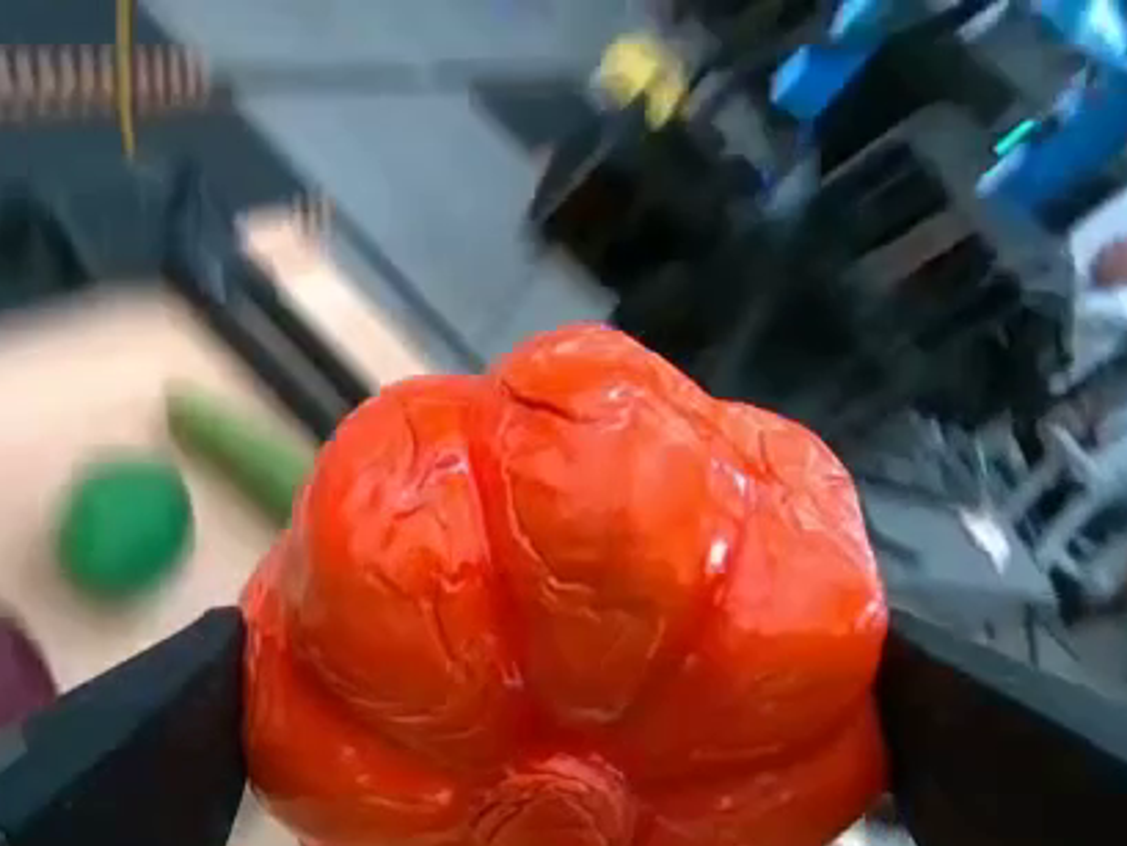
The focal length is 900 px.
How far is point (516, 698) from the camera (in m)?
0.08
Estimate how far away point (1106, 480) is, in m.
3.07
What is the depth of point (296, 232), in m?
0.77
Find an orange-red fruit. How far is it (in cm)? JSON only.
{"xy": [569, 640], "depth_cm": 8.0}
